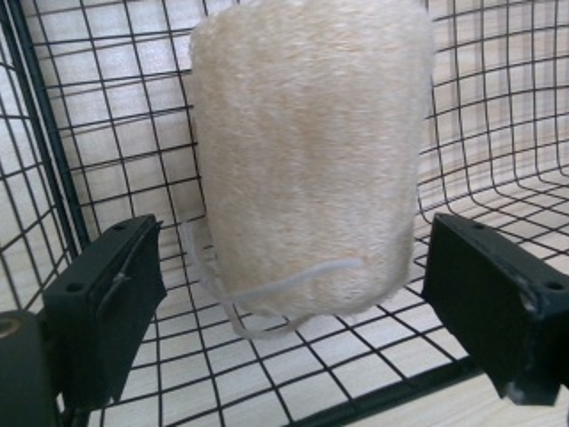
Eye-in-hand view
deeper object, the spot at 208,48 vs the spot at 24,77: The spot at 24,77.
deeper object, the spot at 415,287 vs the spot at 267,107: The spot at 415,287.
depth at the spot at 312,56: 0.081 m.
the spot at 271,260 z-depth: 0.094 m.
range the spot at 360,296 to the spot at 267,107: 0.050 m.
